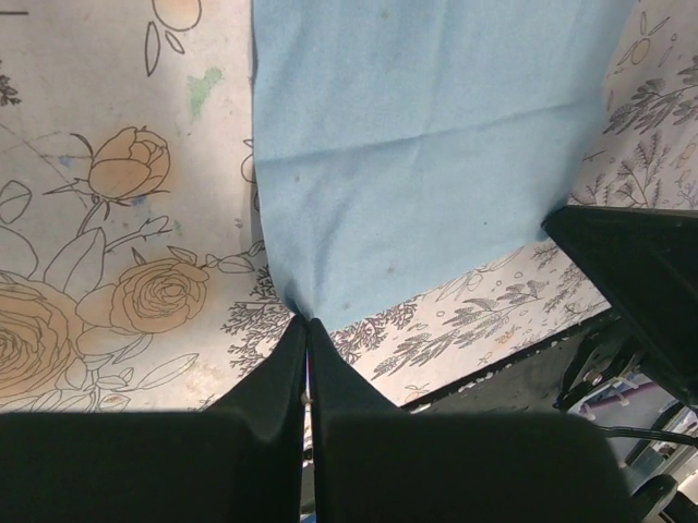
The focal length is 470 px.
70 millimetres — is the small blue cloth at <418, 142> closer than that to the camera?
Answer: no
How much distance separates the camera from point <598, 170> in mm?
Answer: approx. 216 millimetres
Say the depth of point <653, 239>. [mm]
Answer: approx. 186 millimetres
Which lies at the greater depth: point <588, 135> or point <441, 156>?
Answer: point <588, 135>
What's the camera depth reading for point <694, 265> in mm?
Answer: approx. 180 millimetres
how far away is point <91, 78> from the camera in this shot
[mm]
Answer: approx. 89 millimetres
